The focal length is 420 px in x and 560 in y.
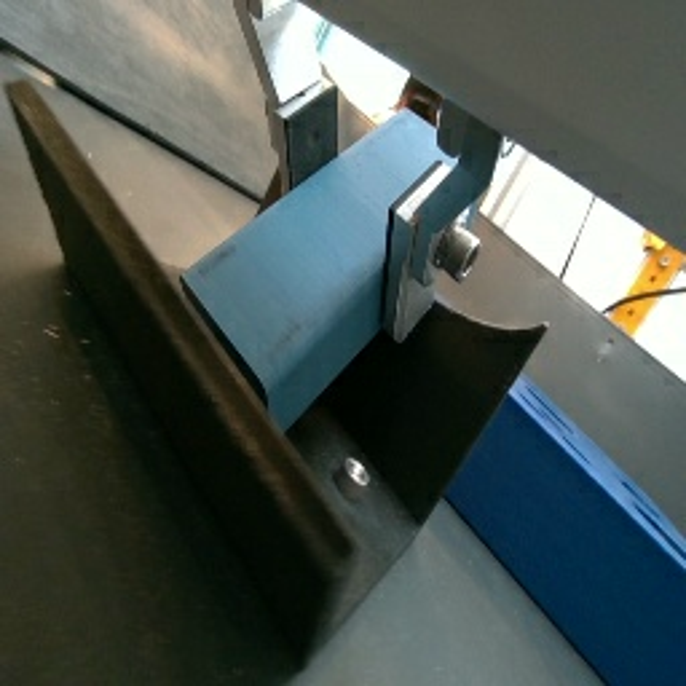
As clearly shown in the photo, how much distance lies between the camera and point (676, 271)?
1.710 ft

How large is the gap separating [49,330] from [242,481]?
0.244ft

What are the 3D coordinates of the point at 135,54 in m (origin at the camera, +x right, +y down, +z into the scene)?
(-0.153, -0.165, 0.316)

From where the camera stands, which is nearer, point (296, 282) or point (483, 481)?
point (296, 282)

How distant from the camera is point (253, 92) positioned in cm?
44.6

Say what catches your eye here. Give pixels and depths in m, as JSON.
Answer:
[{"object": "light blue block", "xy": [317, 269], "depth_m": 0.116}]

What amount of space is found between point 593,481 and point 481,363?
82 mm

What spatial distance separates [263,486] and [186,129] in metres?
0.351

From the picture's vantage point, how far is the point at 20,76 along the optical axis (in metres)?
0.231

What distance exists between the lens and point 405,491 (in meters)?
0.154

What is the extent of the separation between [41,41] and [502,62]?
0.985 feet

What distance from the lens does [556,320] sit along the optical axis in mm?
523

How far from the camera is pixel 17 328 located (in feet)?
0.336

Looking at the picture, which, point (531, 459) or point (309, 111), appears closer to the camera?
point (309, 111)

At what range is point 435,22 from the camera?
0.239 ft

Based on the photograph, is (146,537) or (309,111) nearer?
(146,537)

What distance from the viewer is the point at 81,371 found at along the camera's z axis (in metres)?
0.107

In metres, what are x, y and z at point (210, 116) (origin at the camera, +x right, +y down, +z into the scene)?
(-0.115, -0.157, 0.384)
